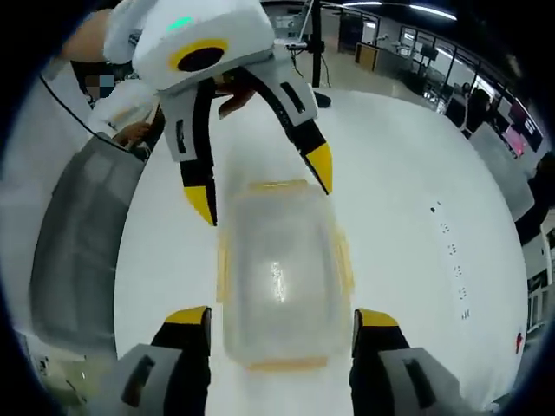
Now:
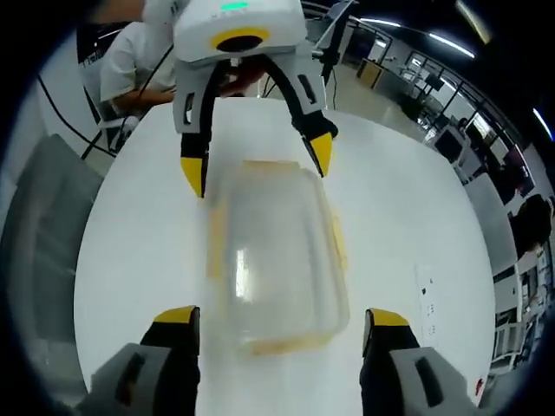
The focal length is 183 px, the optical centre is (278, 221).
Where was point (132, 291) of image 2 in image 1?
[177, 227]
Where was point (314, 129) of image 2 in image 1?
moved
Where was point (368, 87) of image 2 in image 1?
[370, 70]
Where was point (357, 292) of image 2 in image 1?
[365, 206]
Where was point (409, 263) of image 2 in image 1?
[412, 188]
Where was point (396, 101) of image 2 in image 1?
[399, 79]
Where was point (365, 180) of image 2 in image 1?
[360, 132]
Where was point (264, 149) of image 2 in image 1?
[274, 122]
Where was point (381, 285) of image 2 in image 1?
[386, 202]
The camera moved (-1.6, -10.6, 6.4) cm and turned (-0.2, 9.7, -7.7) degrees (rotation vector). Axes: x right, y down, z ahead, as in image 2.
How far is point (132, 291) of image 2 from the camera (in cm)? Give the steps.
In image 1: (177, 227)
Lens distortion: too large to triangulate
Depth ≈ 16.4 cm
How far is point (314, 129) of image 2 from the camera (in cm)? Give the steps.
In image 1: it moved, so can't triangulate
Depth ≈ 14.2 cm
